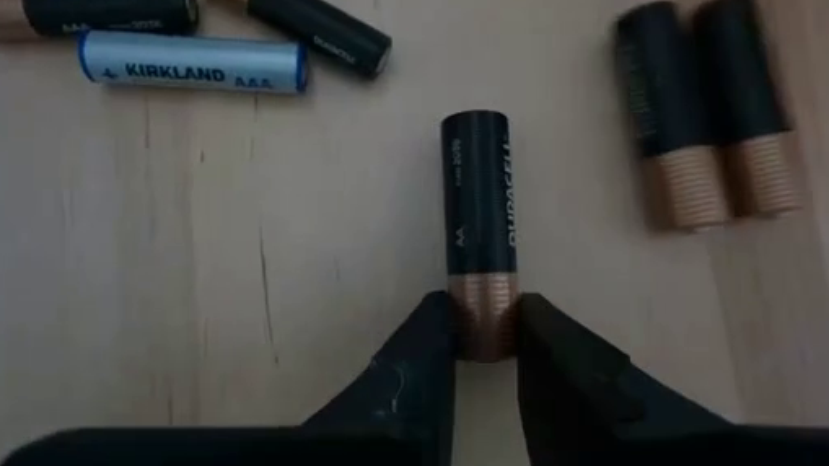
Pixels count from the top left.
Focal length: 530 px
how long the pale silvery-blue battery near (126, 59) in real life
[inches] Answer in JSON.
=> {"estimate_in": 1.6}
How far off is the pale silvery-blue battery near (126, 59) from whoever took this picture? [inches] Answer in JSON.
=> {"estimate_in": 3.7}
